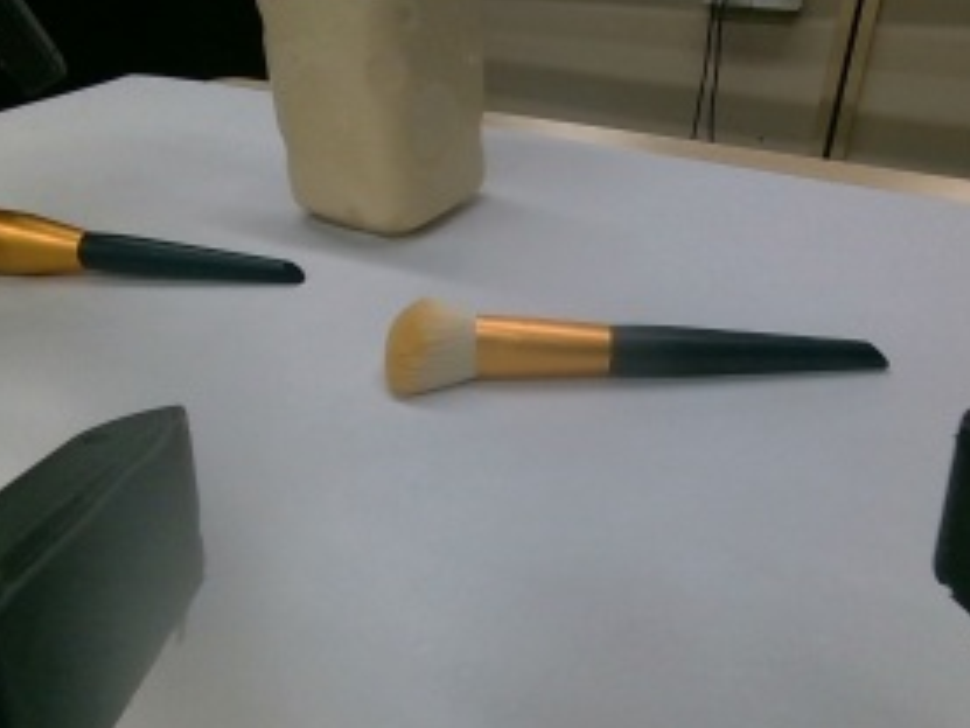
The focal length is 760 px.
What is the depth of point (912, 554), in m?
0.196
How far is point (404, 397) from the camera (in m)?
0.262
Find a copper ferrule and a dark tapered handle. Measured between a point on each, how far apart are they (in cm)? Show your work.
Copper ferrule: pixel (530, 348), depth ~ 25.9 cm
Dark tapered handle: pixel (653, 351), depth ~ 26.0 cm
Gap across the image ~ 4.2 cm
Depth gap = 26.0 - 25.9 = 0.1 cm
Straight-line distance = sqrt(gap across the image**2 + depth gap**2) = sqrt(4.2**2 + 0.1**2) = 4.2 cm
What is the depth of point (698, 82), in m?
1.440
